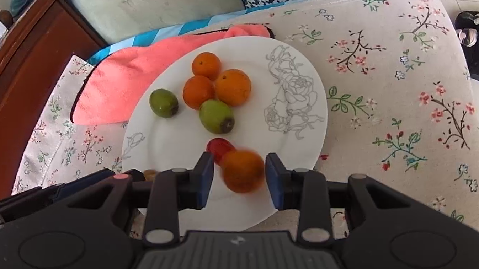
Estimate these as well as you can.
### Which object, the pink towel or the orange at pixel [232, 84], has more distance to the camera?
the pink towel

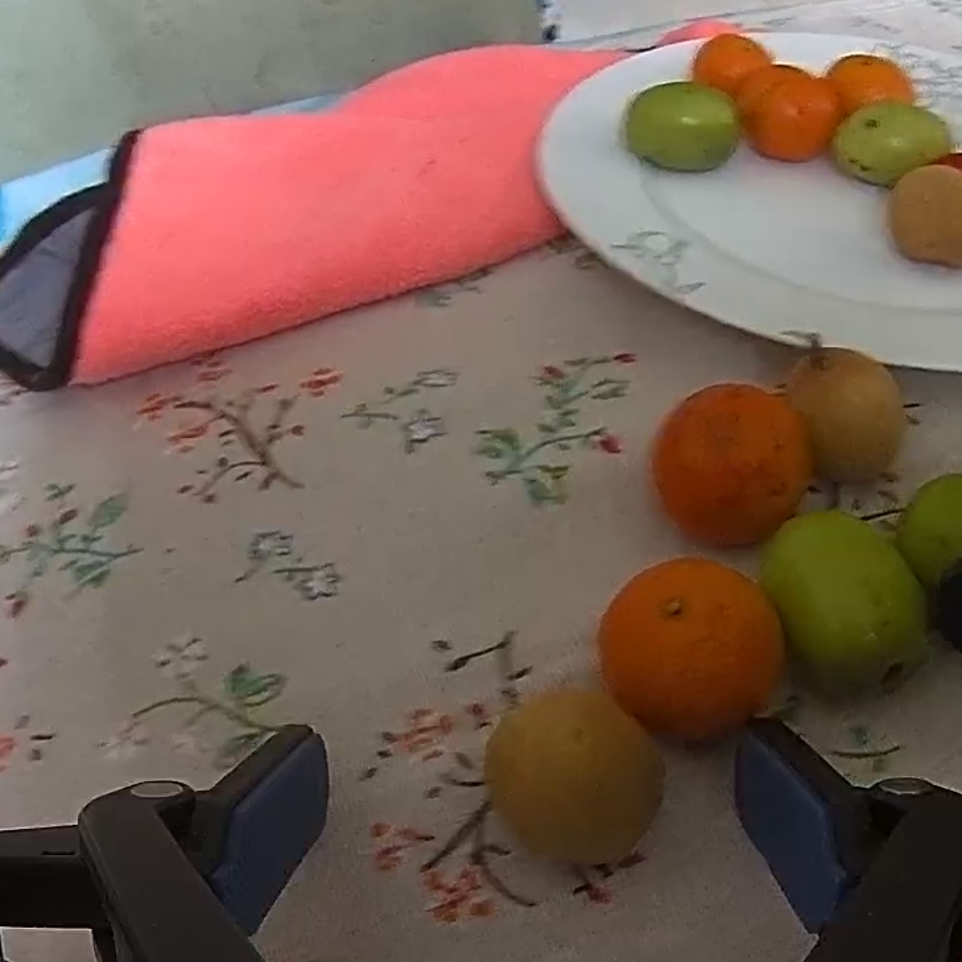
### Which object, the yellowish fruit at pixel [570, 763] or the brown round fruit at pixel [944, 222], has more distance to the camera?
the brown round fruit

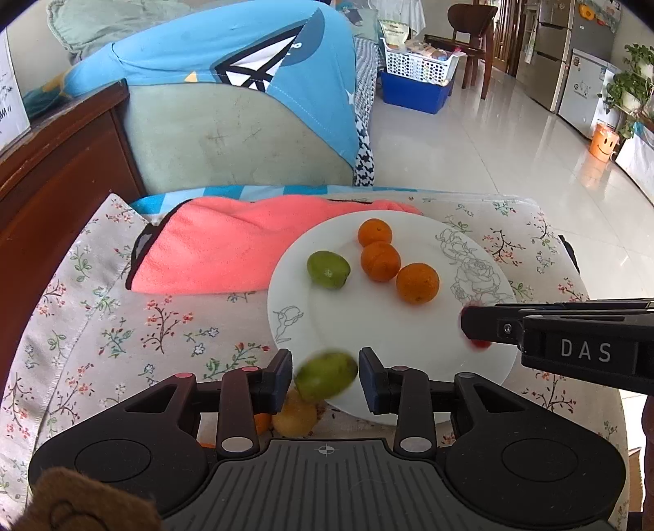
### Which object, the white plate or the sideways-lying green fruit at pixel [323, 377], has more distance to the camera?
the white plate

